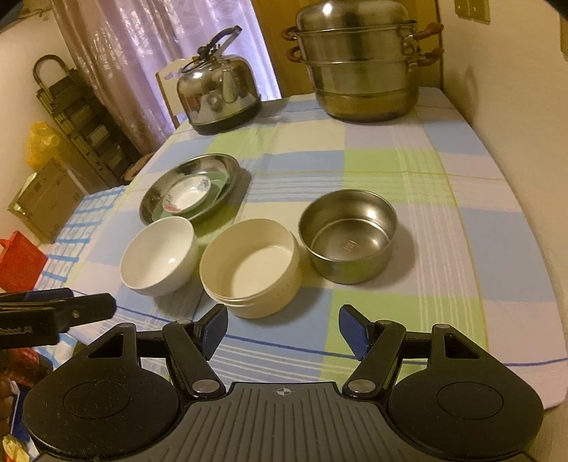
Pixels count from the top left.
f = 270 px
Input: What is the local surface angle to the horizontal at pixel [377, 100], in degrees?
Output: 89
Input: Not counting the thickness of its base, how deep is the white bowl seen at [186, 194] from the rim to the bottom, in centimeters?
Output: 1.7
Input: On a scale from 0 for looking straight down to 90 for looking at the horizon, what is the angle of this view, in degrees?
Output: 45
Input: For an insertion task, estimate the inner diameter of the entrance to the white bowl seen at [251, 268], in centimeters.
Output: 11.0
